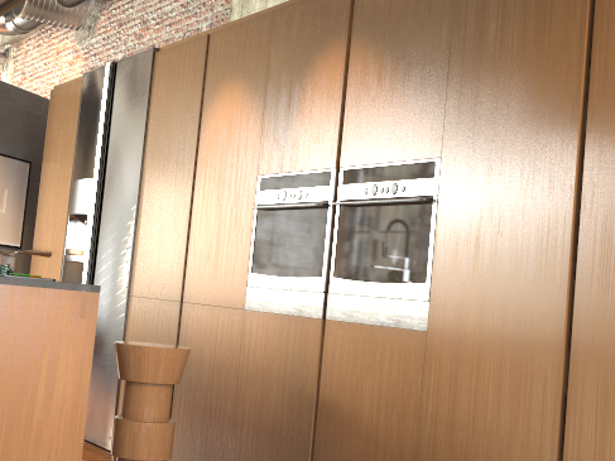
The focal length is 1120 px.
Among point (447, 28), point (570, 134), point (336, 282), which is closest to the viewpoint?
point (570, 134)

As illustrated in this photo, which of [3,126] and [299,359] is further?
[3,126]

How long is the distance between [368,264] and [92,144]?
4205mm

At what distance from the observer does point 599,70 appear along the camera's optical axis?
434 centimetres

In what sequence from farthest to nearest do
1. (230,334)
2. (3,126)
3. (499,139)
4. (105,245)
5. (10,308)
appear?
(3,126)
(105,245)
(230,334)
(499,139)
(10,308)

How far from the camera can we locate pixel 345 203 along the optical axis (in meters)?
5.78

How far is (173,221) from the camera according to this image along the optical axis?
7605 millimetres

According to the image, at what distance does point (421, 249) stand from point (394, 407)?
744mm

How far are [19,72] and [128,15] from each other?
12.3 feet

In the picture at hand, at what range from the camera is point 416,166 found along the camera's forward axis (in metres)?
5.30

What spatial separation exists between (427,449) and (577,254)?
121 cm

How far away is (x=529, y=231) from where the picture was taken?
4.58 meters

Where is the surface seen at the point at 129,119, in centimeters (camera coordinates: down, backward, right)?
(-85, -848, -136)

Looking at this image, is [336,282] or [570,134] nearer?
[570,134]

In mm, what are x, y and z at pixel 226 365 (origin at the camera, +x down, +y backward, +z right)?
(806, -6707, -484)

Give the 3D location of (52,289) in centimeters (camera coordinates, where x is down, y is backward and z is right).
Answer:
(21, -405, -93)

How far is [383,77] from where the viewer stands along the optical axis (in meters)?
5.61

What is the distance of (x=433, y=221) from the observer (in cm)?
513

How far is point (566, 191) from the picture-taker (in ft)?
14.5

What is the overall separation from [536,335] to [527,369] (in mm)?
143

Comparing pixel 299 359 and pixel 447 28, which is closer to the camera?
pixel 447 28

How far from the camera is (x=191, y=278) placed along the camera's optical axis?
7263 millimetres

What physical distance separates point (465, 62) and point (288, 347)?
193 cm
